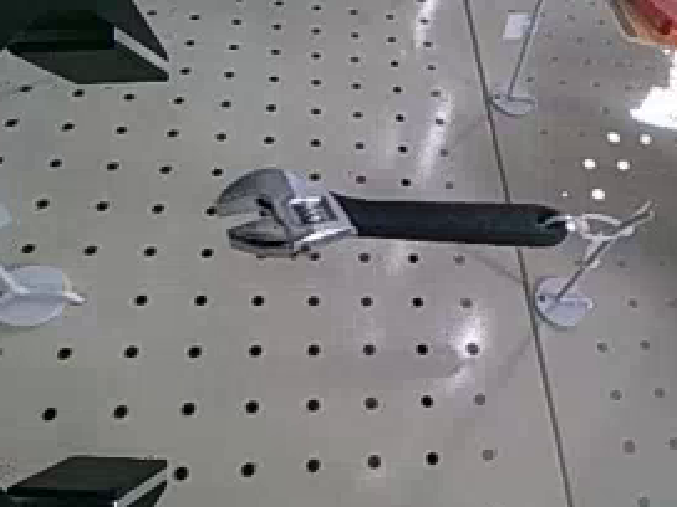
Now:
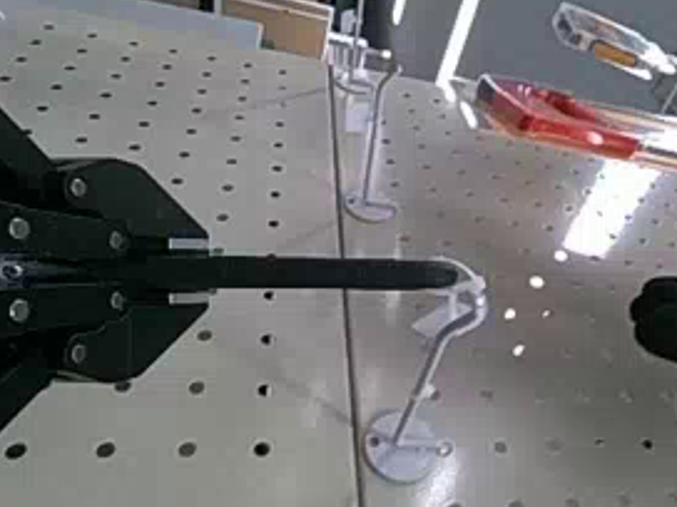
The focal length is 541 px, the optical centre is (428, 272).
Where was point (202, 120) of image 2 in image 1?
[361, 22]
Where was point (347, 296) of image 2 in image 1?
[506, 185]
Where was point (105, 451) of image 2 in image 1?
[367, 302]
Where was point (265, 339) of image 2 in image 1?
hidden
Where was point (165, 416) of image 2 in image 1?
[397, 279]
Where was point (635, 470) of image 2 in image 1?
out of view
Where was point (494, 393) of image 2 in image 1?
[625, 263]
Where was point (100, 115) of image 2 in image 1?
[281, 25]
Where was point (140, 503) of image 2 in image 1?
[397, 336]
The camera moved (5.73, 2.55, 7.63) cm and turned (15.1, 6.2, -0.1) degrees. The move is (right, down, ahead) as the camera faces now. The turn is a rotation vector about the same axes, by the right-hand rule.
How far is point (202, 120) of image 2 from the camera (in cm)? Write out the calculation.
In image 1: (361, 22)
Lens distortion: small
Corrected for the turn = (361, 22) rotated by (-15.1, -6.2, 0.1) degrees = (308, 177)
Parallax in x = 308 − 202 = 106 px
Pixels from centre = 308 − 428 = -120 px
Depth = (focal length × move right − pixels from centre × move ahead) ÷ parallax = (541 × 5.73 − (-120) × 7.63) ÷ 106 = (3099.93 − (-915.6)) ÷ 106 = 4015.53 ÷ 106 = 37.9 cm
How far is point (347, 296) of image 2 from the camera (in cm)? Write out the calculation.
In image 1: (506, 185)
Lens distortion: small
Corrected for the turn = (506, 185) rotated by (-15.1, -6.2, 0.1) degrees = (446, 329)
Parallax in x = 446 − 347 = 99 px
Pixels from centre = 446 − 428 = 18 px
Depth = (focal length × move right − pixels from centre × move ahead) ÷ parallax = (541 × 5.73 − 18 × 7.63) ÷ 99 = (3099.93 − 137.34) ÷ 99 = 2962.59 ÷ 99 = 29.9 cm
